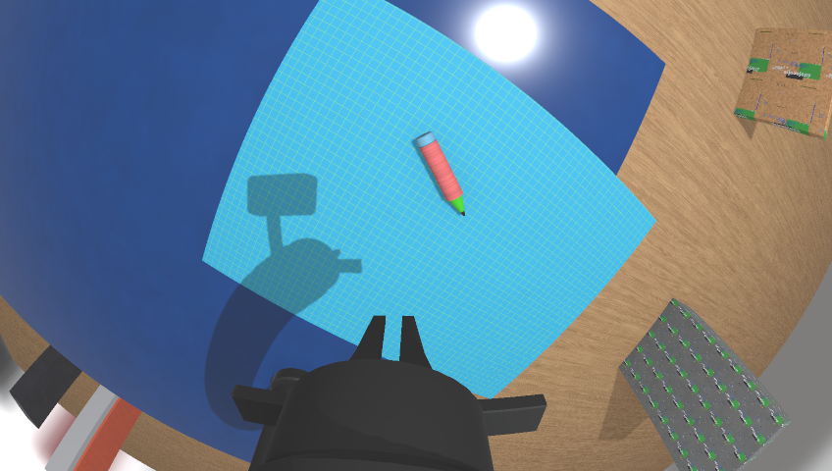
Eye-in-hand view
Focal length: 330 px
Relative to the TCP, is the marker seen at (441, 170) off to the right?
yes
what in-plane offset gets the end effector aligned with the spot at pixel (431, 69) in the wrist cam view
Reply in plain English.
Move 3 centimetres right and 14 centimetres up to align with the spot at pixel (431, 69).
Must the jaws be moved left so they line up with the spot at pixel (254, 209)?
yes
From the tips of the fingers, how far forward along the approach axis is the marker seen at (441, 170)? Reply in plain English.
Roughly 19 centimetres ahead of the tips.
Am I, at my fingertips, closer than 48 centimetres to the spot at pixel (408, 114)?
yes
